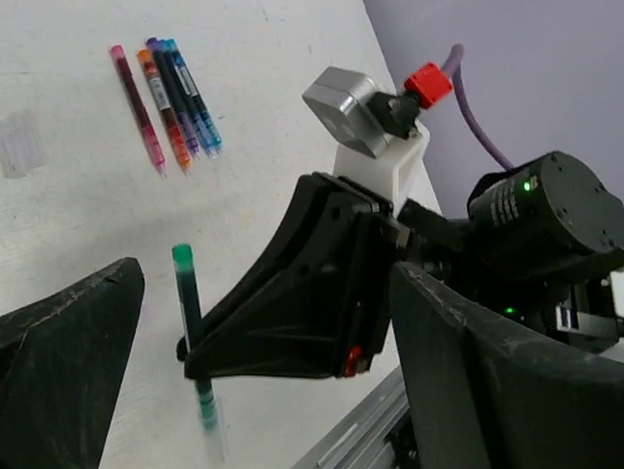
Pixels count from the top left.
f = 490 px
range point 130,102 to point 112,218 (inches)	4.3
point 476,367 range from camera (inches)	3.3
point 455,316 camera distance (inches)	3.9
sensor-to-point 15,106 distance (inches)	13.4
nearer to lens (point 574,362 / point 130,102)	point 574,362
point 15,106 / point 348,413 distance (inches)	17.0
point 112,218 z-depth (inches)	14.9
